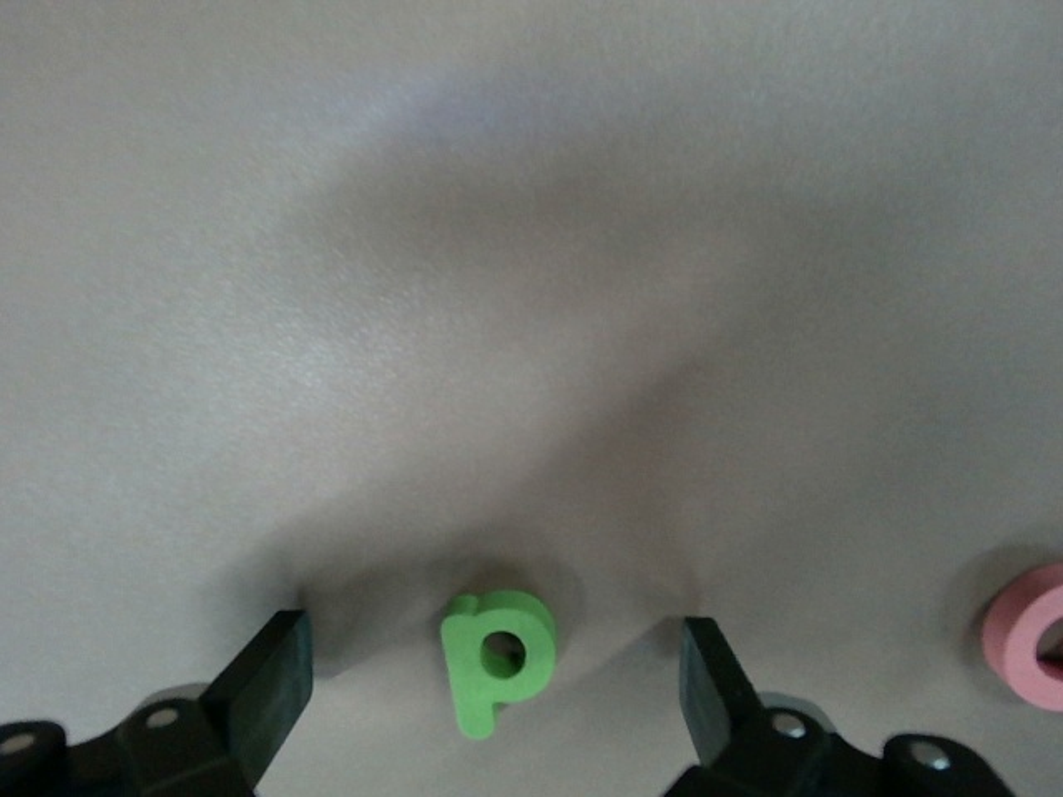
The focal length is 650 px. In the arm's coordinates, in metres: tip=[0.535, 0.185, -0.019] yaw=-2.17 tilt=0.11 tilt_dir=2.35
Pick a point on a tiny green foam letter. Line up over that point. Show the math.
Tiny green foam letter: pixel (489, 679)
Spot straight below the gripper: (496, 649)
Gap right in the image ≈ 0.000 m
Gap up in the image ≈ 0.005 m, after correcting for the viewing angle (in raw pixels, the point is below the landing spot)
Image right, in the arm's axes = (cos(yaw), sin(yaw)) = (cos(-2.17), sin(-2.17)) = (-0.564, -0.826)
Image up, in the arm's axes = (-sin(yaw), cos(yaw)) = (0.826, -0.564)
Move = gap right × image right + gap up × image up = 0.000 × (-0.564, -0.826) + 0.005 × (0.826, -0.564) = (0.004, -0.003) m
New position = tip + move = (0.535, 0.185) + (0.004, -0.003) = (0.539, 0.182) m
Length of the move = √(0.004² + (-0.003)²) = 0.005 m
Lined up before the move (within 0.02 m)? 0.005 < 0.02, so yes
